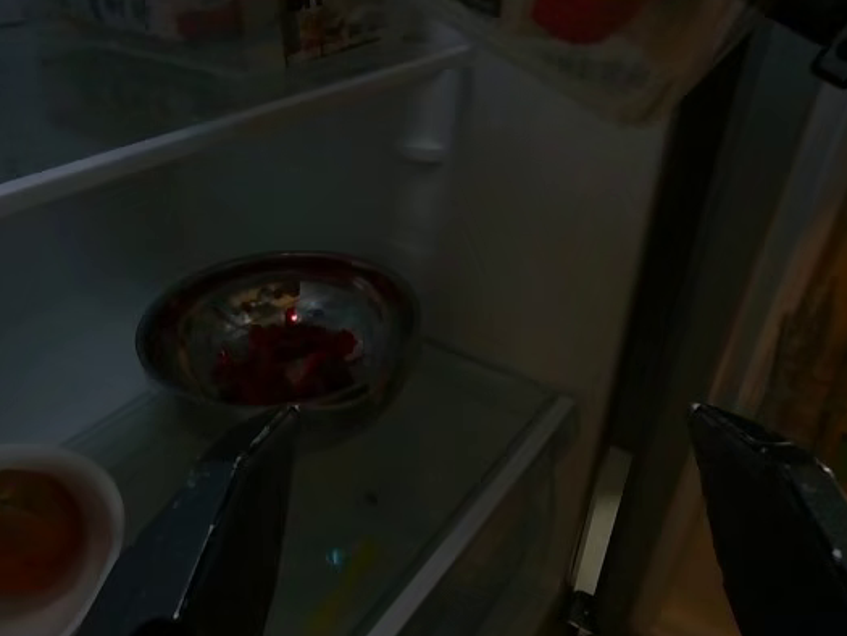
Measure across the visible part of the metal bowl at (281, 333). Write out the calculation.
Physical span ~ 16.6 cm
Opposite edges: (157, 300), (407, 368)
Span in pixels = sqrt((407 - 157)**2 + (368 - 300)**2) = 259 px
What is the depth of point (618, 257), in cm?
41.7
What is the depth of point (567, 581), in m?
0.608
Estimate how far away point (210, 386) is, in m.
0.419
